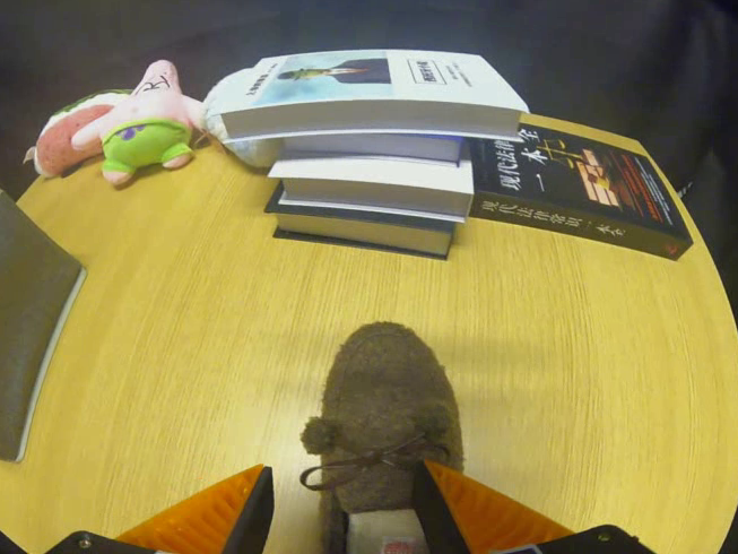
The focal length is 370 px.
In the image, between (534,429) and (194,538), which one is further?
(534,429)

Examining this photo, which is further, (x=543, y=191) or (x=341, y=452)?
(x=543, y=191)

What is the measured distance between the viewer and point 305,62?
32.4 centimetres

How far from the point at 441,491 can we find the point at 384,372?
0.097 metres

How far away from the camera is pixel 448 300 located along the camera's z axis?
0.310 meters

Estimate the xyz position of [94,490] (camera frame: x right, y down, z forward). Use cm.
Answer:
(-24.5, 20.8, 20.7)

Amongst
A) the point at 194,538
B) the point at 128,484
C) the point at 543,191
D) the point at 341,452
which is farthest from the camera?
the point at 543,191

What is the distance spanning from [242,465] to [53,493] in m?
0.229

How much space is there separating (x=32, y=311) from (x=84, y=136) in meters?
0.331

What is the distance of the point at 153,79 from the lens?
437 millimetres

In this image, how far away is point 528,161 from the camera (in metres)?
0.361

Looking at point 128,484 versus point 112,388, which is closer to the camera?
point 128,484

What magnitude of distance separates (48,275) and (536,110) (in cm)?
73.4

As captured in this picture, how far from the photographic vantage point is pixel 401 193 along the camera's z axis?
29.7 cm

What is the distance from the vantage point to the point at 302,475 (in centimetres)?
22.3

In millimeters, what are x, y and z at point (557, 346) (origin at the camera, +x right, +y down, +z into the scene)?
(161, 62, 281)

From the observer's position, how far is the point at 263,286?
32.6 centimetres

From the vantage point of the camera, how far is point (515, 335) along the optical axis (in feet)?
0.946

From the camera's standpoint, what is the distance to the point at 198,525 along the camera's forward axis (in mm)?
79

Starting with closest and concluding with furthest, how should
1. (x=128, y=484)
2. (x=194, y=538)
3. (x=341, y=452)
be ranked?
(x=194, y=538), (x=341, y=452), (x=128, y=484)

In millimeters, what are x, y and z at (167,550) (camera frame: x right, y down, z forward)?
(-54, 82, 61)

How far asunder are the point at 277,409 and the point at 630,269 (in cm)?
38.0

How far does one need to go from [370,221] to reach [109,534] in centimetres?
40.0
